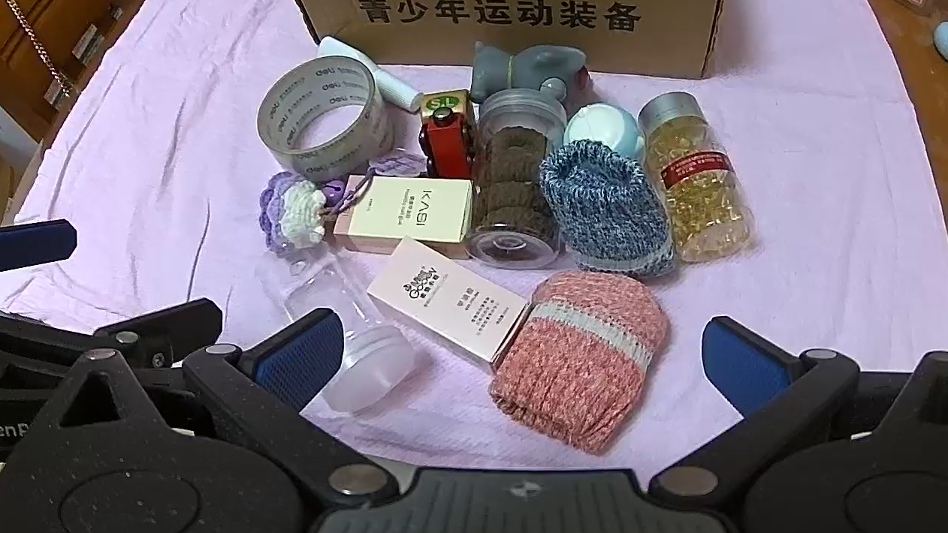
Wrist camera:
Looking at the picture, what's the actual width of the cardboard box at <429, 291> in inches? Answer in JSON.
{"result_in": 1.5}

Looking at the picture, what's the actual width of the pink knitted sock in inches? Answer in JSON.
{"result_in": 2.5}

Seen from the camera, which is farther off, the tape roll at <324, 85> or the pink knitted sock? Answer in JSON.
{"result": "tape roll"}

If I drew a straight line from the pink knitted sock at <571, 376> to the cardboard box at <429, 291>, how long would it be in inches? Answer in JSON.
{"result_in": 3.4}

